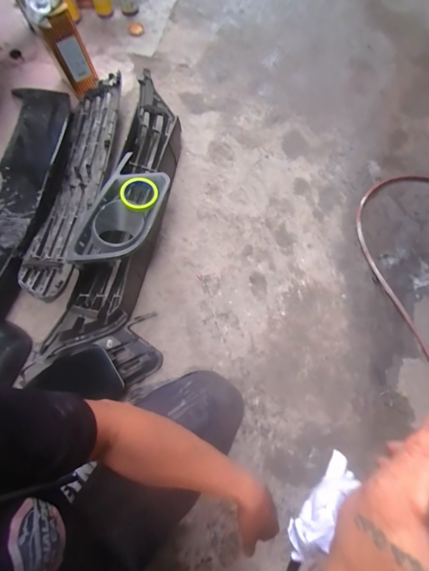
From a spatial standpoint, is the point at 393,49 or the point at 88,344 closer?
the point at 88,344

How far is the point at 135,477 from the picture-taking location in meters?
0.393

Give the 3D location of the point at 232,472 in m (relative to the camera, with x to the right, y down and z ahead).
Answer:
(0.026, 0.272, 0.425)

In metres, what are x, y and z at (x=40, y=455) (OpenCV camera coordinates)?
(-0.165, 0.162, 0.278)

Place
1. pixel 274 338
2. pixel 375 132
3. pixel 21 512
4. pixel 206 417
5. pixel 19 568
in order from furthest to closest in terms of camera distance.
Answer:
pixel 375 132, pixel 274 338, pixel 206 417, pixel 21 512, pixel 19 568

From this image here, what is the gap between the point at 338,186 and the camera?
38.59 inches

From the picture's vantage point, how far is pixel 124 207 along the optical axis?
76.3 centimetres

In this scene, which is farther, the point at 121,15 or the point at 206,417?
the point at 121,15

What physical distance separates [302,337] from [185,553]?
575 millimetres

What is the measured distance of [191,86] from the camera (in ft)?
3.393

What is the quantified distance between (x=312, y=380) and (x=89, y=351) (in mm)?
568

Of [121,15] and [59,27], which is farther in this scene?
[121,15]

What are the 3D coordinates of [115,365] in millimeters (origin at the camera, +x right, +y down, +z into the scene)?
(-242, 196, 719)

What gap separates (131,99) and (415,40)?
3.763 feet

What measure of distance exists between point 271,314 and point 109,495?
0.559m

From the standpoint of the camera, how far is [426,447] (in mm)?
166

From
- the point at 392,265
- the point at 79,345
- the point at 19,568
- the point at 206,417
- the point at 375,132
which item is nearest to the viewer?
the point at 19,568

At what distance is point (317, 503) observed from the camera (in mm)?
250

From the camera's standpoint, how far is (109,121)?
2.948 ft

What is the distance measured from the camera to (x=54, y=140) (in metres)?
0.803

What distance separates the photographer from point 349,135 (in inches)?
41.07

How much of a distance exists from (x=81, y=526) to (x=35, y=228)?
26.77 inches

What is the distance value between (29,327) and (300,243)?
0.808 metres
